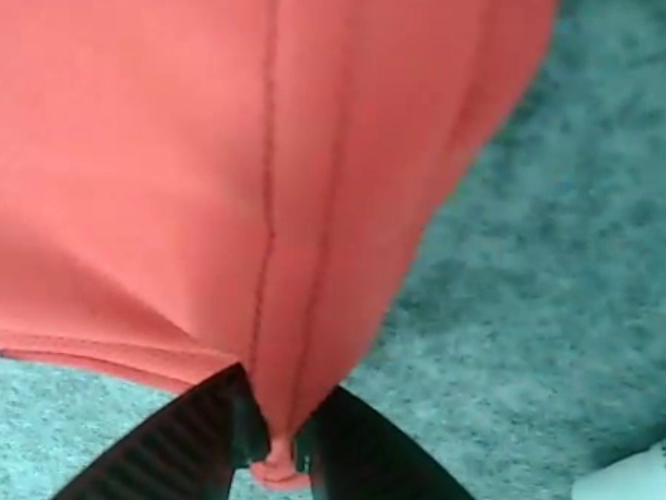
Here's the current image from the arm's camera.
In the real scene, pixel x=653, y=403 and pixel x=234, y=343 are separated by 79 mm, point to point.
Pixel x=120, y=56 and pixel x=633, y=12 sit about 61 mm from each other.
The vector from pixel x=93, y=219 to pixel x=92, y=446 has a length of 85 mm.
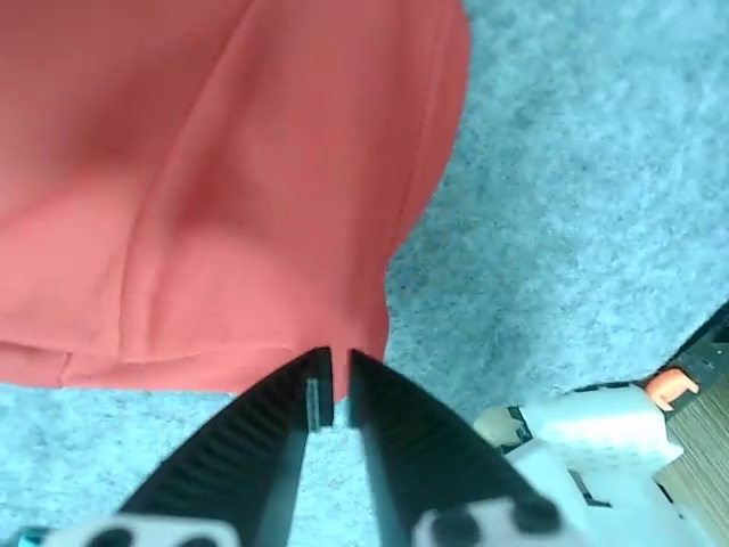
In the real scene, pixel x=340, y=52 and pixel x=185, y=63 are separated by 36 mm, point to point.
Pixel x=671, y=64 and pixel x=123, y=426 sit about 206 mm from each other.
The vector from pixel x=674, y=401 to pixel x=709, y=447 has a length of 52 mm.
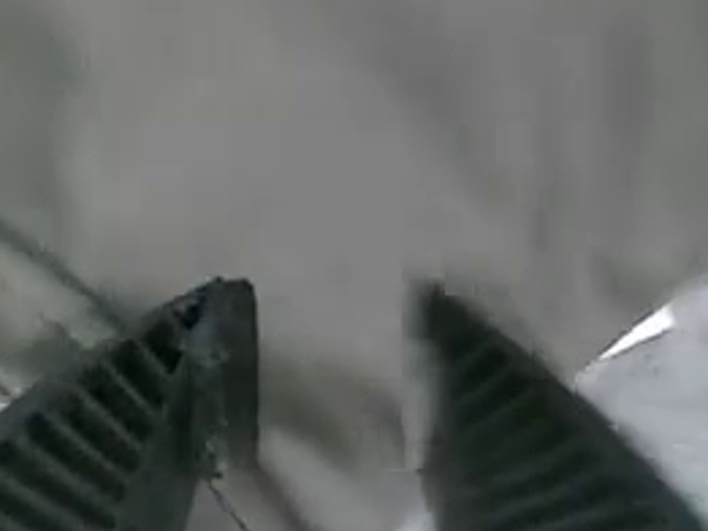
In the real scene, pixel x=215, y=12 and pixel x=579, y=109 are separated by 63 mm, point to point.
Pixel x=261, y=131 and pixel x=1, y=461 sit about 113 mm from each other.
The vector from pixel x=462, y=199 to pixel x=486, y=41 has a length of 29 mm.
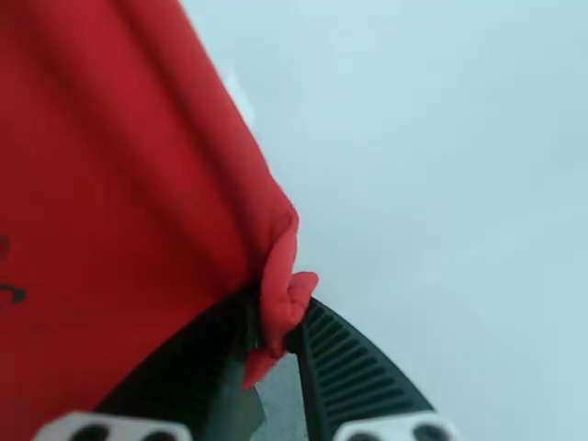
In the real scene, pixel x=363, y=391 and pixel x=197, y=413 are separated by 34 mm, point to point.
Pixel x=392, y=424 and pixel x=205, y=329 sit about 53 mm from each other.
